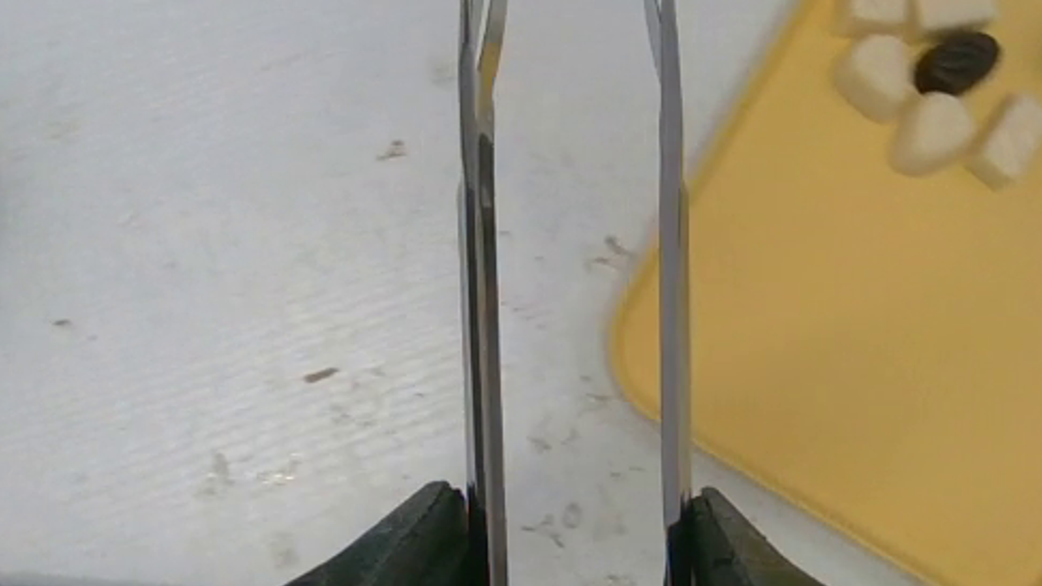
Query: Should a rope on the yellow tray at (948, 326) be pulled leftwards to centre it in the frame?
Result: yes
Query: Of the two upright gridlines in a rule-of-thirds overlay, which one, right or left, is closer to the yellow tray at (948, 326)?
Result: right
